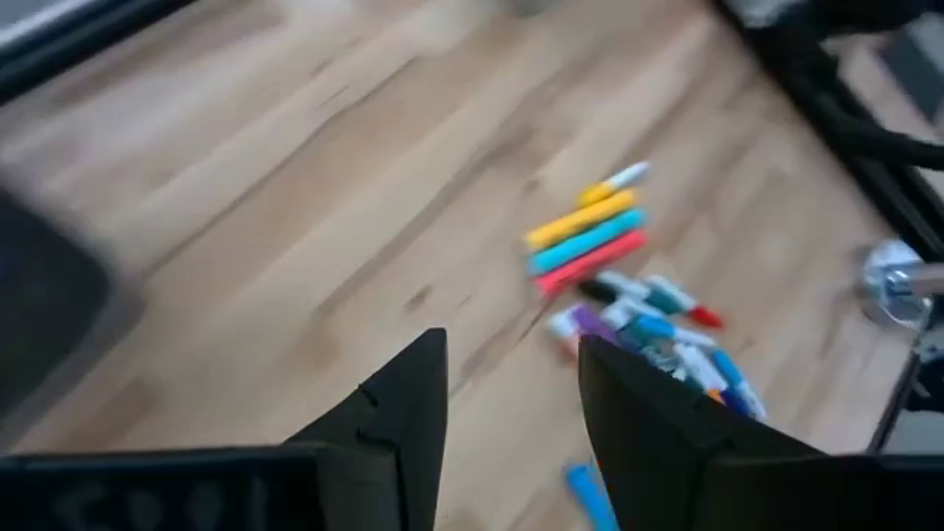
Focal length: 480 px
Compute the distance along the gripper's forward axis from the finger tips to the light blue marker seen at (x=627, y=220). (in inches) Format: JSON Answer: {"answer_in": 12.7}
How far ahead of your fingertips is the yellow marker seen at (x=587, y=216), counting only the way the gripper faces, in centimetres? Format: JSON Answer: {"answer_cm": 30.9}
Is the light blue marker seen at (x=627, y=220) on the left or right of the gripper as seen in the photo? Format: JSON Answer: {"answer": "right"}
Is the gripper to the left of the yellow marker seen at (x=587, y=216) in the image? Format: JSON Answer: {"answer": true}
